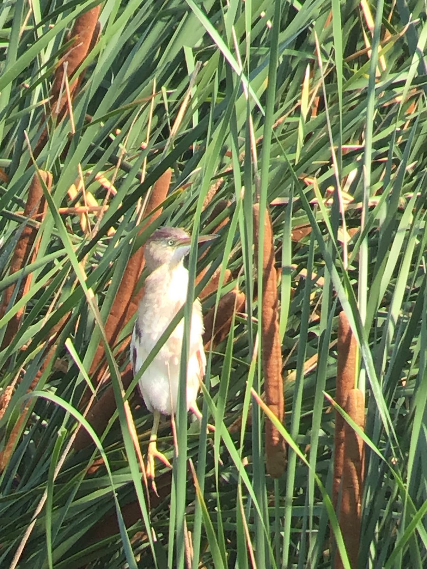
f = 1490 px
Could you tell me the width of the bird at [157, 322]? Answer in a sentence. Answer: To grasp the bird at [157, 322], the gripper must open about 0.2 ft.
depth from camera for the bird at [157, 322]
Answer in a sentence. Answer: The distance from the camera to the bird at [157, 322] is 5.1 ft.
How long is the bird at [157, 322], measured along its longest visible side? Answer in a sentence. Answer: The actual length of the bird at [157, 322] is close to 0.9 ft.
